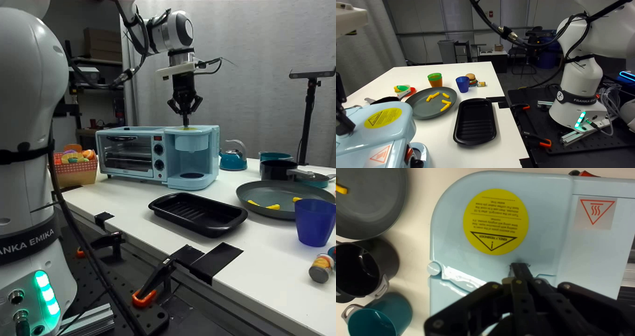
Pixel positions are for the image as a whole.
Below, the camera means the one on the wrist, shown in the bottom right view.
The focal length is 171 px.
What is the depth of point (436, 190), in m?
0.375
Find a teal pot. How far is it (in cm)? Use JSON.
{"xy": [373, 319], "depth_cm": 43.8}
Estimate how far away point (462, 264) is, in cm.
18.6
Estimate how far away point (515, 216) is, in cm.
16.8
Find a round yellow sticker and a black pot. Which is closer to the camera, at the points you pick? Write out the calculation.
Round yellow sticker: at (496, 221), depth ≈ 17.1 cm
Black pot: at (357, 268), depth ≈ 40.9 cm
Comparison: 17.1 < 40.9
Closer: round yellow sticker
